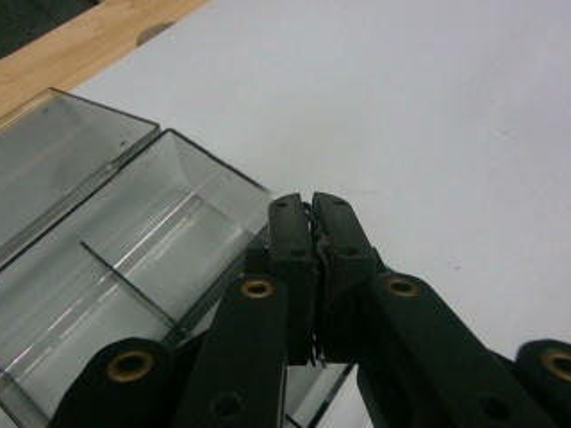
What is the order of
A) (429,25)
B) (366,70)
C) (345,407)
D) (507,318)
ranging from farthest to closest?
(429,25)
(366,70)
(507,318)
(345,407)

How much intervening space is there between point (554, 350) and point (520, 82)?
262mm

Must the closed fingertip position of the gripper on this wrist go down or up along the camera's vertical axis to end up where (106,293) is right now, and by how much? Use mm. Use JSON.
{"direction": "down", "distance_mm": 30}

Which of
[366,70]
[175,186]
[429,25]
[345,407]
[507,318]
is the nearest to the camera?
[345,407]

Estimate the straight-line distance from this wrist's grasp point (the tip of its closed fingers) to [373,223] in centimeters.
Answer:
10.3

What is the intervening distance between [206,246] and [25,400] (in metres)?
0.10

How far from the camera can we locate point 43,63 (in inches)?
11.64

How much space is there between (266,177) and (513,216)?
5.34 inches

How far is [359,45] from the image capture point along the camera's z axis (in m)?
0.28

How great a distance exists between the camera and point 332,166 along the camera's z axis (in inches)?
8.92

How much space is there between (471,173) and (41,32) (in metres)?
1.50

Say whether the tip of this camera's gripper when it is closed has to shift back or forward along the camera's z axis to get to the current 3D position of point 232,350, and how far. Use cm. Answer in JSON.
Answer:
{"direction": "back", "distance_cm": 5.6}

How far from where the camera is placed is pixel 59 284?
18.0 cm

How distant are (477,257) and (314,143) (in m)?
0.11

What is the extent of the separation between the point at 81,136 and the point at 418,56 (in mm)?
235

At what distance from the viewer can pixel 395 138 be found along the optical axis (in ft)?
0.79

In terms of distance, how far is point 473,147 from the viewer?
237 millimetres

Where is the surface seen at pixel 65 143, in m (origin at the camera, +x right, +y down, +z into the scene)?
(-0.133, -0.043, 0.227)

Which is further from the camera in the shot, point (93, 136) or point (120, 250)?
point (93, 136)

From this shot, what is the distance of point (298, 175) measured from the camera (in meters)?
0.22

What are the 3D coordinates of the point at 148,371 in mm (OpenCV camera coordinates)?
(-20, 23, 56)

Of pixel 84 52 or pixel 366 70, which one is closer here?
pixel 366 70

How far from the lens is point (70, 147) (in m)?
0.23

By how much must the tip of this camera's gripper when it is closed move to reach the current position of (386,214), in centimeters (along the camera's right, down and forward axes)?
(4.9, -0.7, 9.7)

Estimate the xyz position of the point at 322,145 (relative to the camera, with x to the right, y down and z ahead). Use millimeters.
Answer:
(22, -41, 234)

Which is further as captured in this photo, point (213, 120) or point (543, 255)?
point (213, 120)

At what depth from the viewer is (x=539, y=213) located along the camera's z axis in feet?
0.70
